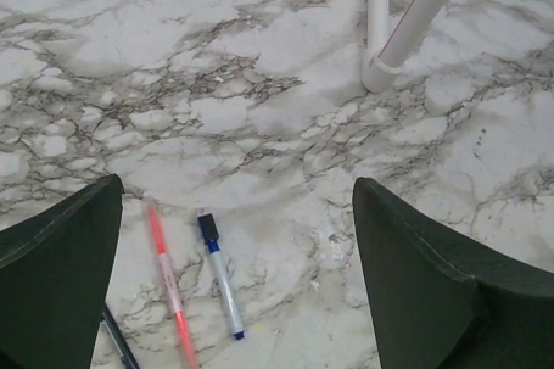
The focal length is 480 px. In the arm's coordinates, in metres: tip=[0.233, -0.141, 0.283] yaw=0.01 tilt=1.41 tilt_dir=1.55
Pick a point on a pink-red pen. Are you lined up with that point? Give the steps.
Pink-red pen: pixel (173, 292)
Where the gripper would land if lowered vertically: (189, 323)
Offset right in the image ≈ -0.015 m
Offset up in the image ≈ 0.021 m
Image right, in the arm's axes = (cos(yaw), sin(yaw)) = (cos(0.01), sin(0.01)) = (1.000, 0.010)
Image up, in the arm's axes = (-sin(yaw), cos(yaw)) = (-0.010, 1.000)
Move = offset right × image right + offset up × image up = -0.015 × (1.000, 0.010) + 0.021 × (-0.010, 1.000) = (-0.015, 0.021) m
Goal = tip + move = (0.233, -0.141) + (-0.015, 0.021) = (0.218, -0.120) m
Length of the move = √((-0.015)² + 0.021²) = 0.026 m
Lined up (within 0.02 m)? 0.026 ≥ 0.02, so no
